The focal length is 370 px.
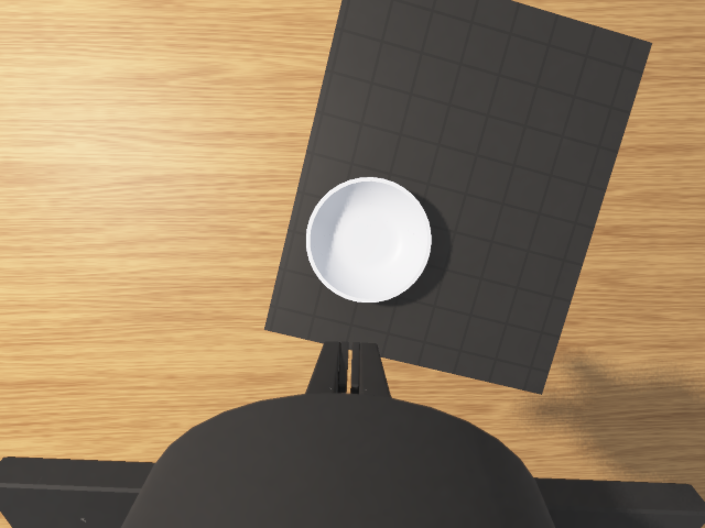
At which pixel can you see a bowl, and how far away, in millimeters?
(368, 240), 313 millimeters

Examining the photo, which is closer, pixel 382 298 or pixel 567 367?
pixel 382 298

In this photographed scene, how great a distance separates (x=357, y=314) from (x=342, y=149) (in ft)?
0.46

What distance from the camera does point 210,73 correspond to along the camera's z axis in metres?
0.30

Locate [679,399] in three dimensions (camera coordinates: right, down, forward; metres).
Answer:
(0.302, 0.126, 0.343)

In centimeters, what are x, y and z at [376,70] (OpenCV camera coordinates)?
(1.9, -15.8, 30.2)

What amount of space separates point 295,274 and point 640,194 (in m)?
0.31

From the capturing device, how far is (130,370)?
32.1 centimetres

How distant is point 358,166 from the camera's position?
0.31 m

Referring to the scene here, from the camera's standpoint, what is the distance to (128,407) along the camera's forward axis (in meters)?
0.32

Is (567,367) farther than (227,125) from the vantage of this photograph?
Yes

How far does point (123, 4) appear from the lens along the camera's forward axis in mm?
290

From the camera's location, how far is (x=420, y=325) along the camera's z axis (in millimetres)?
326

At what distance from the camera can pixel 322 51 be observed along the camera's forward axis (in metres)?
0.30

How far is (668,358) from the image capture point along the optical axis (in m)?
0.34

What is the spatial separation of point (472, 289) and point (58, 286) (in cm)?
35.1

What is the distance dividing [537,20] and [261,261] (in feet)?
0.99
